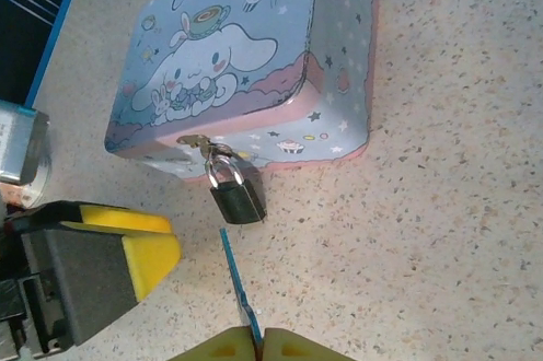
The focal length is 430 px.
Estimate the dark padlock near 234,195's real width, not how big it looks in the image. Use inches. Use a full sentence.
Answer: A grasp on the dark padlock near 234,195 requires a jaw opening of about 1.0 in.
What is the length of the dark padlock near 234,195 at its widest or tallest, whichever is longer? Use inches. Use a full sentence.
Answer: Physically, the dark padlock near 234,195 is about 2.0 in in length.
